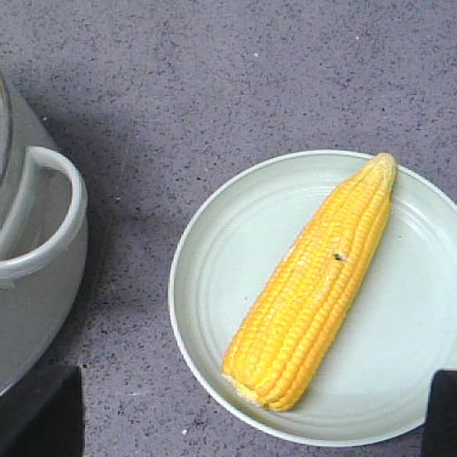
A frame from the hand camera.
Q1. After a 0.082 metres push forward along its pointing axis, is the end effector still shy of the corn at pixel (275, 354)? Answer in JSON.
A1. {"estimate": true}

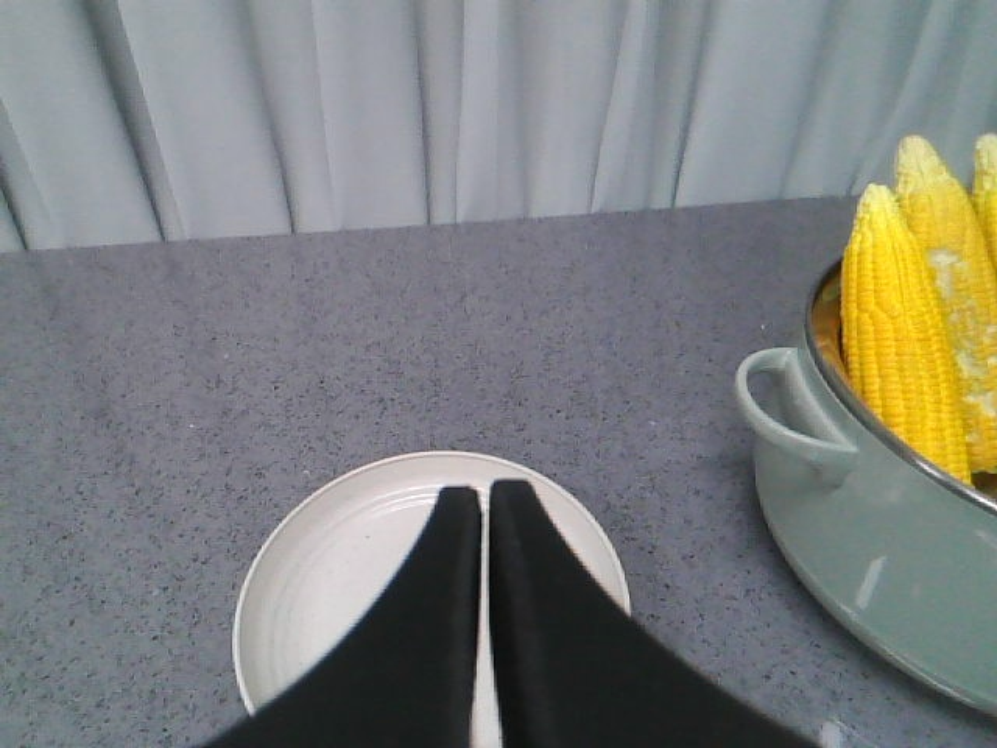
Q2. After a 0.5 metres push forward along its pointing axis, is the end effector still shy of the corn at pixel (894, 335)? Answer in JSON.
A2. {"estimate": false}

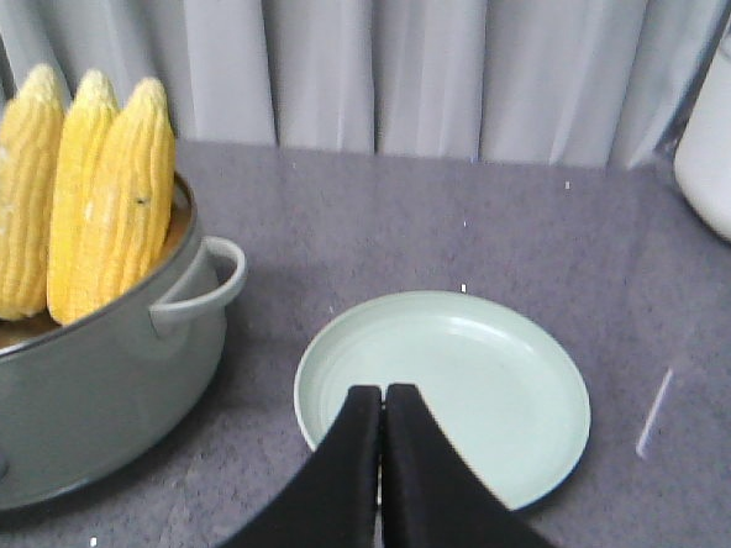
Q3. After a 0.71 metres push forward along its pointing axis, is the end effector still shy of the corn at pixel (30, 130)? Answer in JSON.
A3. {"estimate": false}

